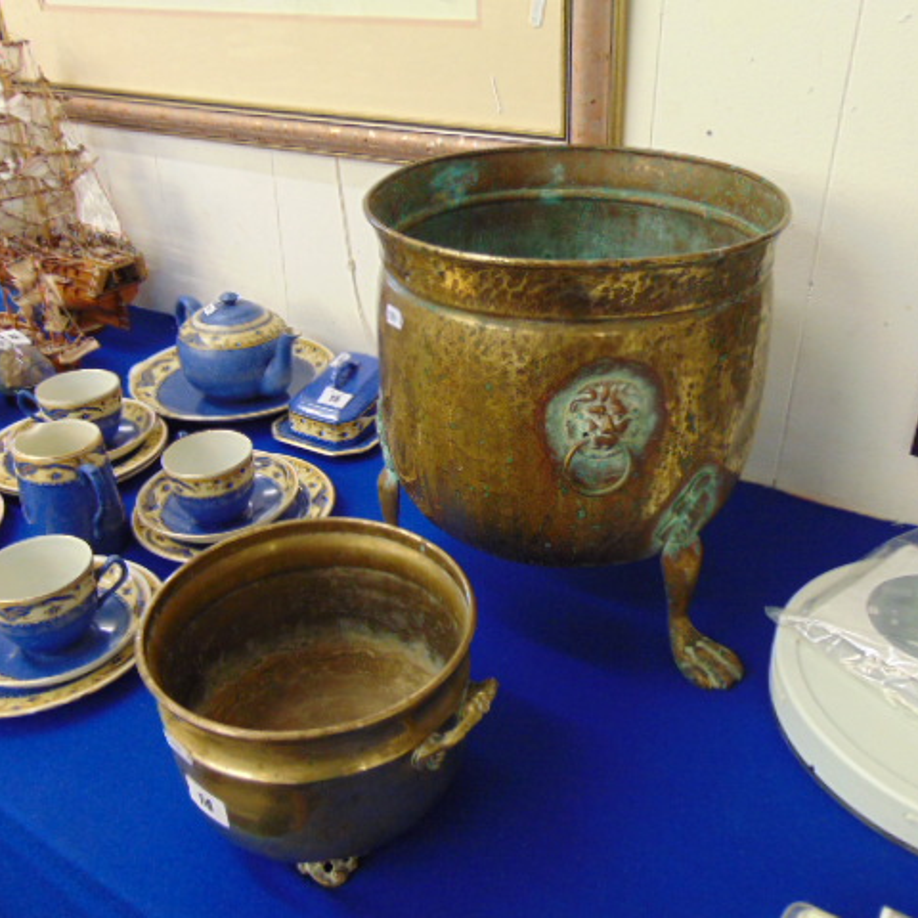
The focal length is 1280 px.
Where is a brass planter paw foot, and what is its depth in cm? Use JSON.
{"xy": [683, 630], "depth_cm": 97.4}
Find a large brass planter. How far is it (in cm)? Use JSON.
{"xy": [576, 354], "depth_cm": 84.7}
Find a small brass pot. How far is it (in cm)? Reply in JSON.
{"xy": [314, 683], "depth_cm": 96.8}
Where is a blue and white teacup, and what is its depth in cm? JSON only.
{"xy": [44, 591], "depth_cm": 96.1}
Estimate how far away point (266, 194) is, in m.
1.403
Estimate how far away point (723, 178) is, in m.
1.003
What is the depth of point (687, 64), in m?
1.060
